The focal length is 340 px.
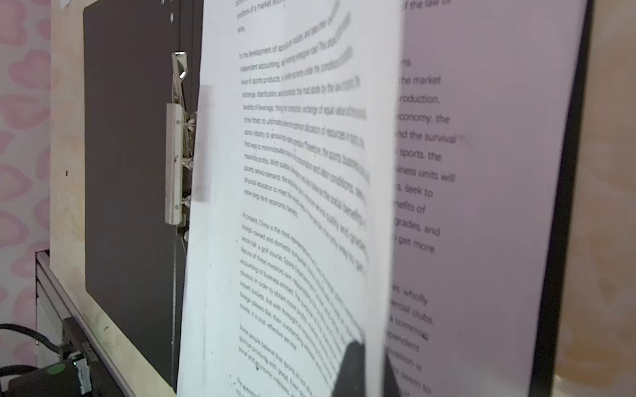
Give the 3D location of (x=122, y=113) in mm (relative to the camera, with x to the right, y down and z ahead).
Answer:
(-178, -76, 341)

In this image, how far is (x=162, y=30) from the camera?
0.272m

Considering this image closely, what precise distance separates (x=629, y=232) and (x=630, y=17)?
0.054 meters

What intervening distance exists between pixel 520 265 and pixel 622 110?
0.051 meters

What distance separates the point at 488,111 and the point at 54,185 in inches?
24.88

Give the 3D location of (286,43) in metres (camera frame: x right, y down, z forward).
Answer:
(-0.015, -0.073, 0.170)

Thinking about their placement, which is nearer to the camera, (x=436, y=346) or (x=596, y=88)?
(x=596, y=88)

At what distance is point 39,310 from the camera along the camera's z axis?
67.5 cm

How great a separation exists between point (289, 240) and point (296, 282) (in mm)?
20

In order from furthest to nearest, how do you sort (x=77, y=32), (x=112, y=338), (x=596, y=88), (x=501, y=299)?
(x=77, y=32) > (x=112, y=338) > (x=501, y=299) > (x=596, y=88)

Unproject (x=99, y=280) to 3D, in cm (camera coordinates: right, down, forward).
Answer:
(-23.6, 8.1, 42.5)

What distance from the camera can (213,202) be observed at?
23.0 centimetres

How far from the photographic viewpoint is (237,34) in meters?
0.200

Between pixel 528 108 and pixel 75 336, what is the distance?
55.0 cm

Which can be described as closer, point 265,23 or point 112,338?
point 265,23

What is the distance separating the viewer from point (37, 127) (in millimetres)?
627

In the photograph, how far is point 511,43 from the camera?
0.097 m

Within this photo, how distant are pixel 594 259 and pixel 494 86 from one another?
0.056 meters

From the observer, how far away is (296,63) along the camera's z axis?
0.544ft

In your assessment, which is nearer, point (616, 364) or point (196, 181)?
point (616, 364)

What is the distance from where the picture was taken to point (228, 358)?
0.230m

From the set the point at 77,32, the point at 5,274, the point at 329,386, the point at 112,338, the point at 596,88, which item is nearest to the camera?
the point at 596,88

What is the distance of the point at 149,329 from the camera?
32.7 cm
